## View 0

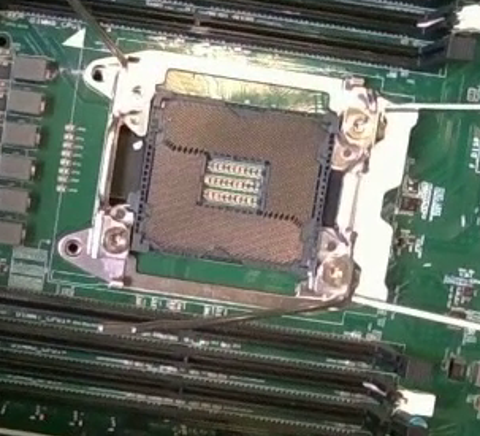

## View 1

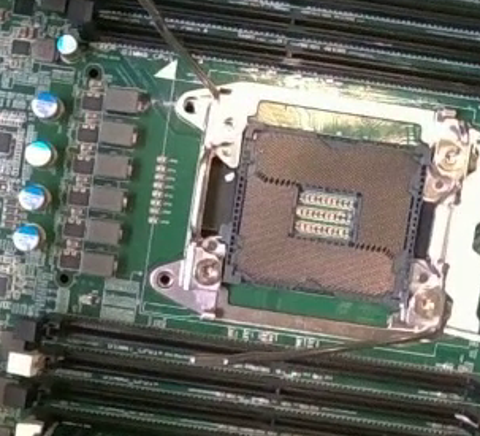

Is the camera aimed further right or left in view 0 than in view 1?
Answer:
Right
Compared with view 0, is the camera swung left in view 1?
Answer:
Yes
